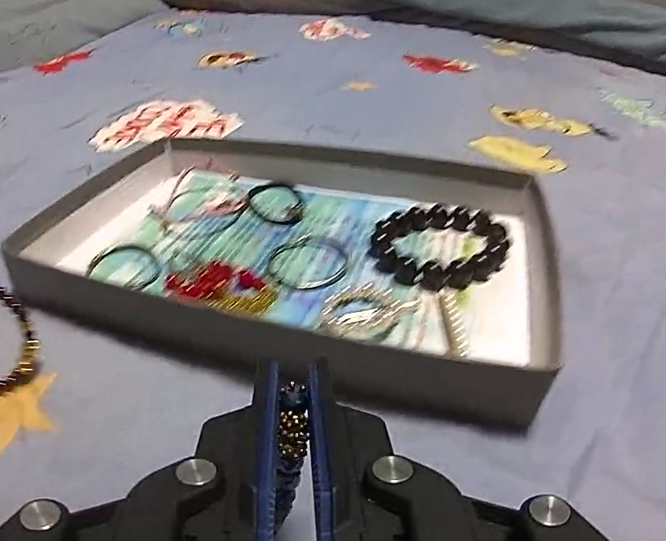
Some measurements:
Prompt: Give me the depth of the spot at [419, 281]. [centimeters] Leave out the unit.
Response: 27.4

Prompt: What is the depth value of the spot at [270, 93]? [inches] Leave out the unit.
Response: 23.3

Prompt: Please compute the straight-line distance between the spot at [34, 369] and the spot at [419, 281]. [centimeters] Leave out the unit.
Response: 20.8

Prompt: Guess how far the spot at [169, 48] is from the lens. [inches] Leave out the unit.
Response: 31.1

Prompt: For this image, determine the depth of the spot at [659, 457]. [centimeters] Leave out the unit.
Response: 17.3

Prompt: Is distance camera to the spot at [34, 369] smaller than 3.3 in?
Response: no

